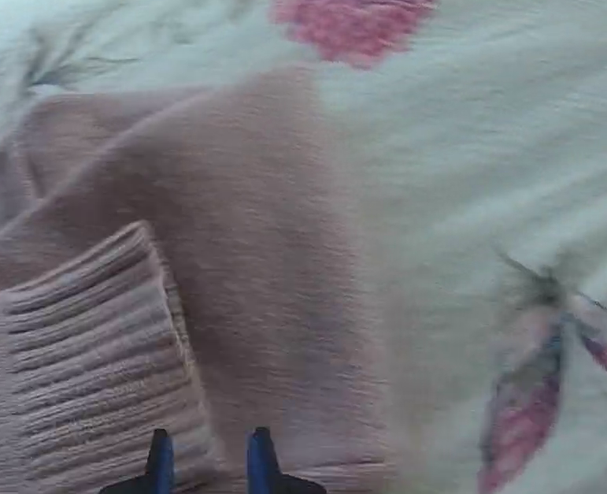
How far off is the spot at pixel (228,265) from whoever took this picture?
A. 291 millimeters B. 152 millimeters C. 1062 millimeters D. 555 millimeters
B. 152 millimeters
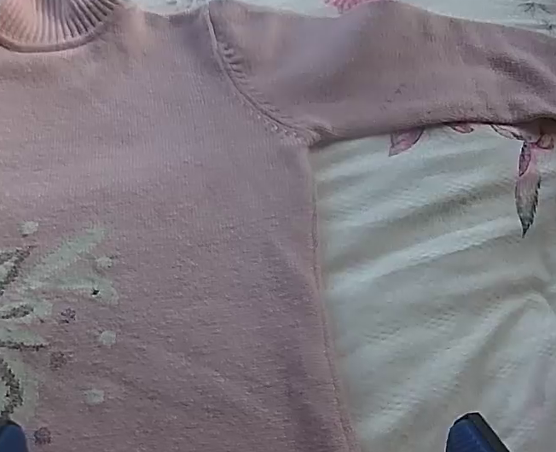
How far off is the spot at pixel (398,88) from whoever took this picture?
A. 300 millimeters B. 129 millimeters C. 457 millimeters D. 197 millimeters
C. 457 millimeters
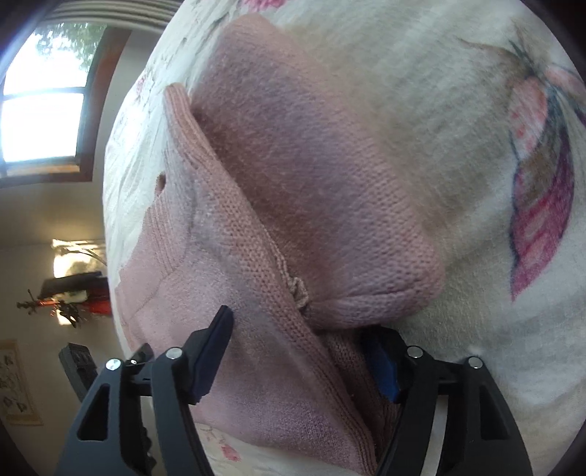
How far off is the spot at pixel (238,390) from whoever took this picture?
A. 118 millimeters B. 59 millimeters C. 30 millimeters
A. 118 millimeters
